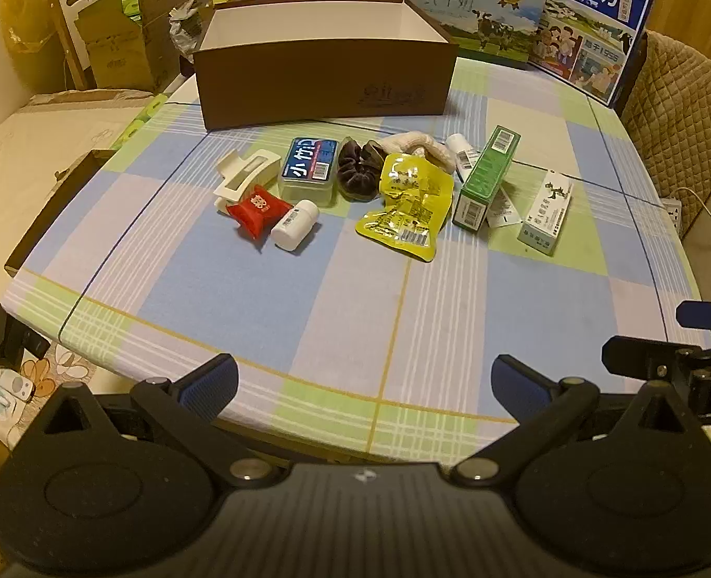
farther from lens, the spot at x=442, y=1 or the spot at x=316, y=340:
the spot at x=442, y=1
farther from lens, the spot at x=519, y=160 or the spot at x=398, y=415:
the spot at x=519, y=160
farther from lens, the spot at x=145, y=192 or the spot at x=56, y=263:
the spot at x=145, y=192
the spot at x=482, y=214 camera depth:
14.0 inches
